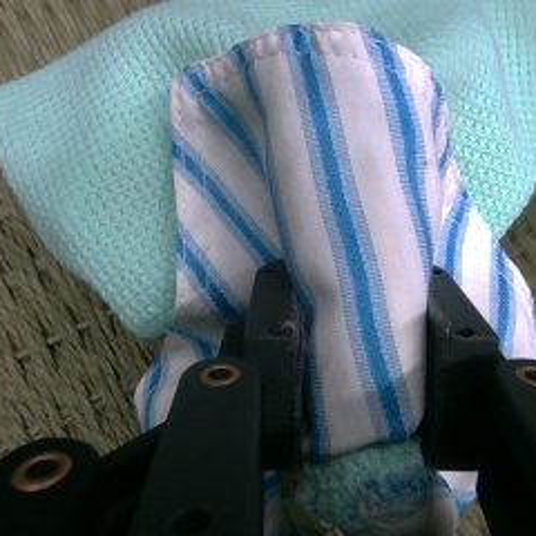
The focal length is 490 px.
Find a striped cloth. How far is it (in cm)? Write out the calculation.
Location: (320, 184)
Endpoints: (327, 453), (377, 34)
Span in the image = sqrt((377 - 327)**2 + (453 - 34)**2) = 422 px
Actual span ~ 7.4 cm
Depth = focal length * actual span / span in the image = 490 * 7.4 / 422 = 8.6 cm
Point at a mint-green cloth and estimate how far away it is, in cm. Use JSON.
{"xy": [74, 121], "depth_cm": 10.7}
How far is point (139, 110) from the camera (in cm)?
10.6
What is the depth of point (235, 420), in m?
0.062
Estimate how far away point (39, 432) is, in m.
0.154
